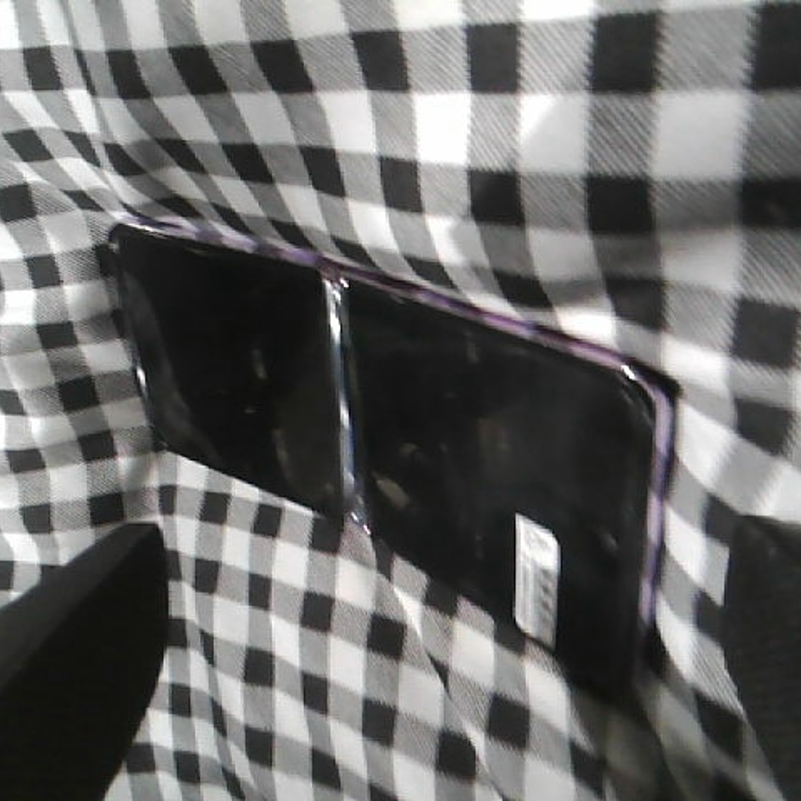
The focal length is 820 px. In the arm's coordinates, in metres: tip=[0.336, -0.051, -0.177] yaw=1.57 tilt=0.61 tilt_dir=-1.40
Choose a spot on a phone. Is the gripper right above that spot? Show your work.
Phone: pixel (401, 441)
Spot straight below the gripper: (584, 451)
Gap right in the picture ≈ -0.046 m
Gap up in the picture ≈ -0.017 m
Picture right, in the arm's axes = (cos(yaw), sin(yaw)) = (cos(1.57), sin(1.57)) = (0.001, 1.000)
Picture up, in the arm's axes = (-sin(yaw), cos(yaw)) = (-1.000, 0.001)
Move = gap right · picture right + gap up · picture up = -0.046 · (0.001, 1.000) + (-0.017) · (-1.000, 0.001) = (0.017, -0.046) m
Goal = tip + move = (0.336, -0.051) + (0.017, -0.046) = (0.353, -0.097) m
Length of the move = √(0.017² + (-0.046)²) = 0.049 m
Lined up (within 0.02 m)? 0.049 ≥ 0.02, so no
